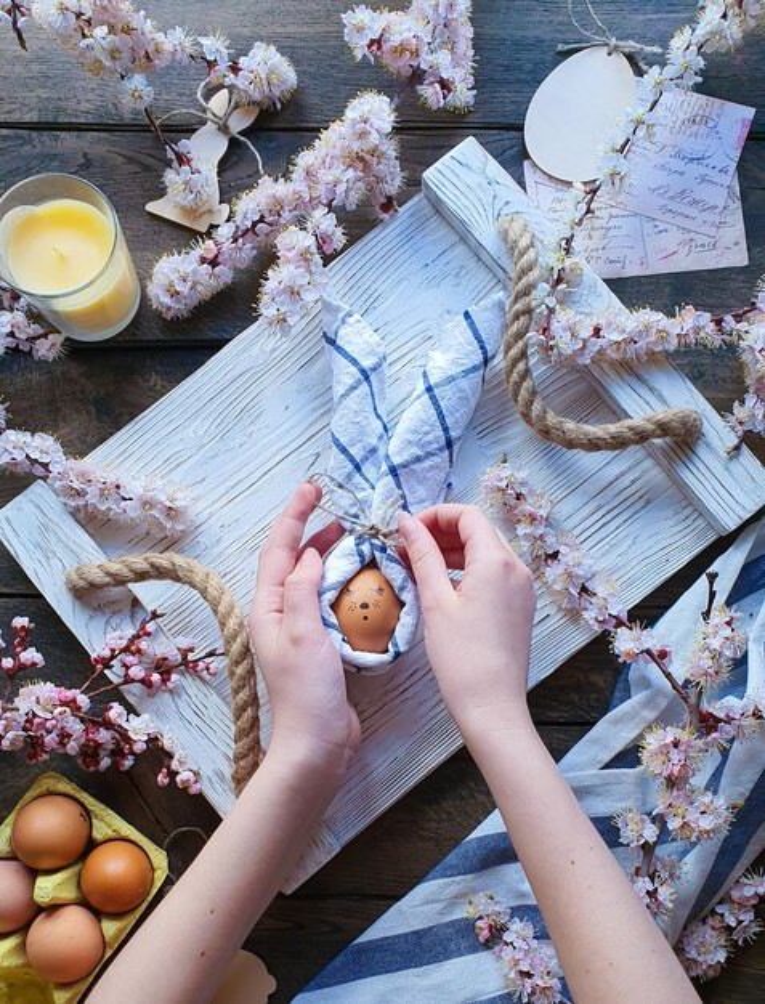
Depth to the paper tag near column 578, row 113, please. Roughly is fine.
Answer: approx. 107 centimetres
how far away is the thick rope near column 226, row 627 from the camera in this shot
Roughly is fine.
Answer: approx. 99 centimetres
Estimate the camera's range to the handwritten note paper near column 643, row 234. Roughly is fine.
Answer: approx. 107 centimetres
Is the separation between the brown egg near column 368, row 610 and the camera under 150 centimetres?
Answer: yes
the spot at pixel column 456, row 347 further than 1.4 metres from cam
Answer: no
